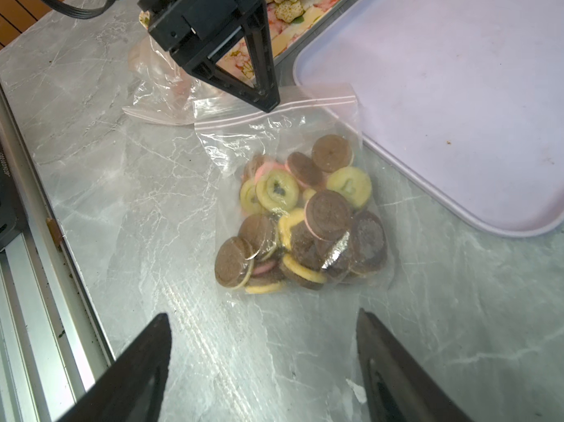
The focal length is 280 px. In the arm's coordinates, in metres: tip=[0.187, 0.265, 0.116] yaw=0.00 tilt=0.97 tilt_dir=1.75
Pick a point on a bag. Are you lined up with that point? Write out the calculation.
Bag: pixel (298, 225)
Going straight down, the gripper lands at: (304, 327)
Gap right in the picture: about 0.003 m
Gap up in the picture: about 0.057 m
Picture right, in the arm's axes = (cos(yaw), sin(yaw)) = (cos(0.00), sin(0.00)) = (1.000, 0.000)
Picture up, in the arm's axes = (-sin(yaw), cos(yaw)) = (0.000, 1.000)
Move = gap right * picture right + gap up * picture up = 0.003 * (1.000, 0.000) + 0.057 * (0.000, 1.000) = (0.003, 0.057) m
Goal = tip + move = (0.187, 0.265) + (0.003, 0.057) = (0.190, 0.322) m
Distance to move = sqrt(0.003^2 + 0.057^2) = 0.057 m
Lined up (within 0.02 m)? 0.057 >= 0.02, so no
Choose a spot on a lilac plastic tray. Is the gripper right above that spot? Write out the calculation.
Lilac plastic tray: pixel (498, 53)
Going straight down, the gripper lands at: (304, 327)
Gap right in the picture: about 0.174 m
Gap up in the picture: about 0.191 m
Picture right, in the arm's axes = (cos(yaw), sin(yaw)) = (cos(0.00), sin(0.00)) = (1.000, 0.000)
Picture up, in the arm's axes = (-sin(yaw), cos(yaw)) = (0.000, 1.000)
Move = gap right * picture right + gap up * picture up = 0.174 * (1.000, 0.000) + 0.191 * (0.000, 1.000) = (0.174, 0.191) m
Goal = tip + move = (0.187, 0.265) + (0.174, 0.191) = (0.361, 0.456) m
Distance to move = sqrt(0.174^2 + 0.191^2) = 0.258 m
Lined up (within 0.02 m)? 0.258 >= 0.02, so no
